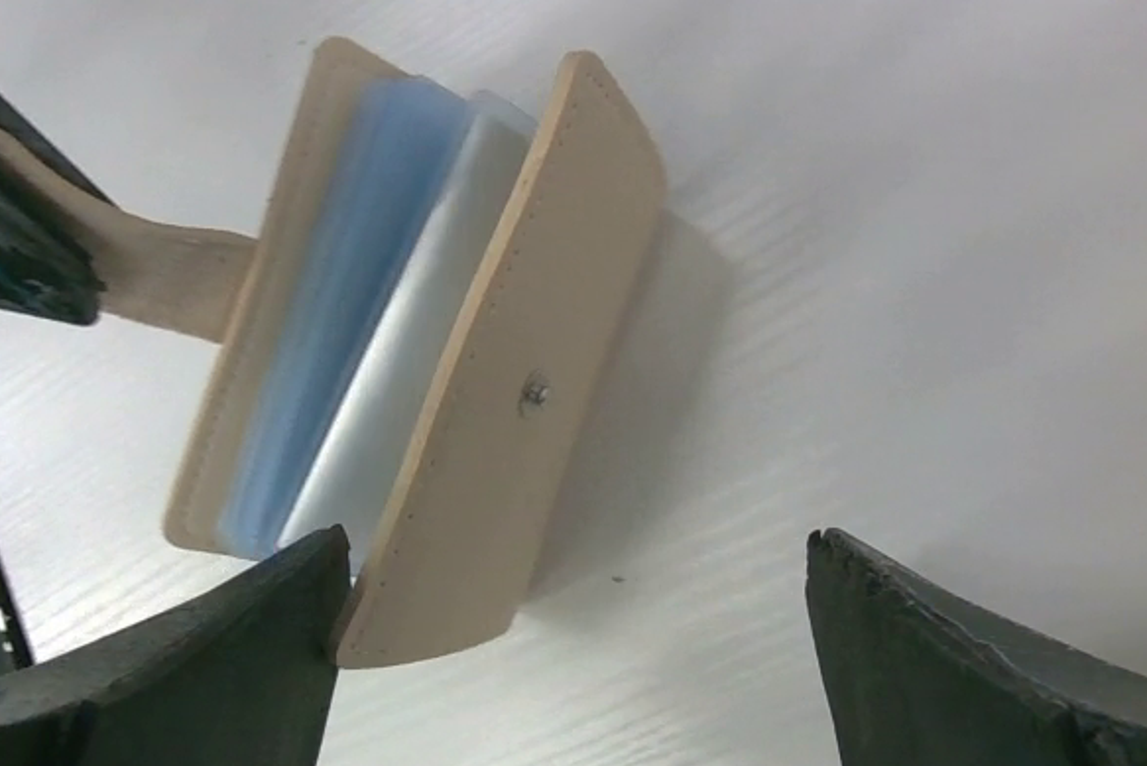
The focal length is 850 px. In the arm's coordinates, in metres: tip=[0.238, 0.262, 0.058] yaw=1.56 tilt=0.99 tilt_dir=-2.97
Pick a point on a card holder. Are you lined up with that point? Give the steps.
Card holder: pixel (445, 416)
Spot straight below the gripper: (637, 535)
Error right in the picture ~ -0.017 m
Error up in the picture ~ 0.021 m
Picture right, in the arm's axes = (cos(yaw), sin(yaw)) = (cos(1.56), sin(1.56)) = (0.011, 1.000)
Picture up, in the arm's axes = (-sin(yaw), cos(yaw)) = (-1.000, 0.011)
Move = error right * picture right + error up * picture up = -0.017 * (0.011, 1.000) + 0.021 * (-1.000, 0.011) = (-0.021, -0.017) m
New position = tip + move = (0.238, 0.262) + (-0.021, -0.017) = (0.217, 0.245) m
Distance to move = sqrt((-0.021)**2 + (-0.017)**2) = 0.027 m
Lined up (within 0.02 m)? 0.027 >= 0.02, so no
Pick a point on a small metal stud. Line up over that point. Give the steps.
Small metal stud: pixel (536, 386)
Spot straight below the gripper: (637, 535)
Error right in the picture ~ -0.011 m
Error up in the picture ~ 0.029 m
Picture right, in the arm's axes = (cos(yaw), sin(yaw)) = (cos(1.56), sin(1.56)) = (0.011, 1.000)
Picture up, in the arm's axes = (-sin(yaw), cos(yaw)) = (-1.000, 0.011)
Move = error right * picture right + error up * picture up = -0.011 * (0.011, 1.000) + 0.029 * (-1.000, 0.011) = (-0.029, -0.011) m
New position = tip + move = (0.238, 0.262) + (-0.029, -0.011) = (0.209, 0.251) m
Distance to move = sqrt((-0.029)**2 + (-0.011)**2) = 0.031 m
Already lined up (within 0.02 m)? 0.031 >= 0.02, so no
